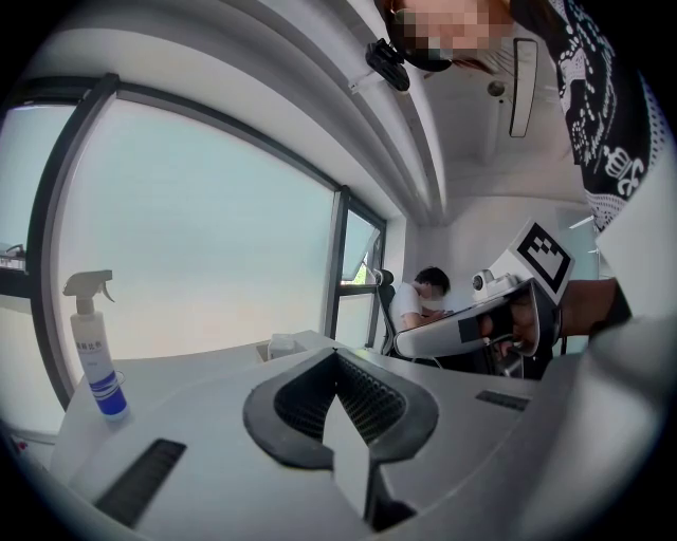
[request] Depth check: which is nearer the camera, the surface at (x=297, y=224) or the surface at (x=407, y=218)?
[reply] The surface at (x=297, y=224).
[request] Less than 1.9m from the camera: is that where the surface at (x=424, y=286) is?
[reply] Yes.
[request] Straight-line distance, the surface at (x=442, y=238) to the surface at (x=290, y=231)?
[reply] 2.32m.
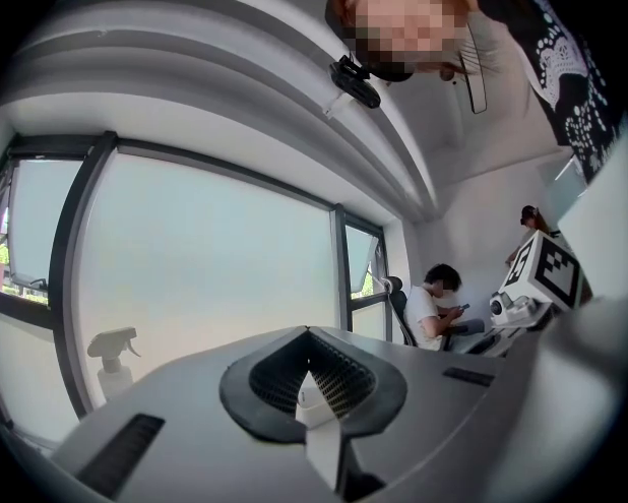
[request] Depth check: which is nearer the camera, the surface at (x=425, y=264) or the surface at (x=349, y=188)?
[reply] The surface at (x=349, y=188).
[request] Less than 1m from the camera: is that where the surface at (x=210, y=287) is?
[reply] Yes.
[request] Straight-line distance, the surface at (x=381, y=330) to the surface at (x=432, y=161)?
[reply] 2.83m.
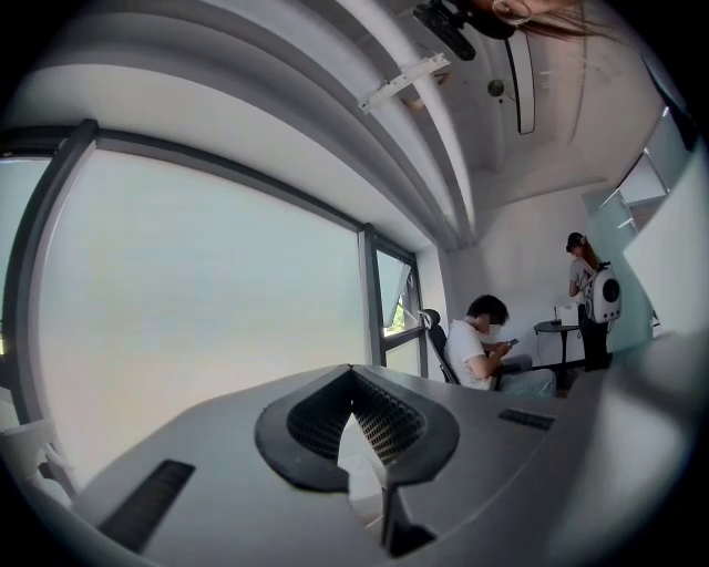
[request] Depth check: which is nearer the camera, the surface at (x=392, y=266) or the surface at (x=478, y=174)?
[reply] The surface at (x=392, y=266).
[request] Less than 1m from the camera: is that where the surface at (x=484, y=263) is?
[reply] No.
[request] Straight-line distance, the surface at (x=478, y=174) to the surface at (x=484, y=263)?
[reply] 1.46m.
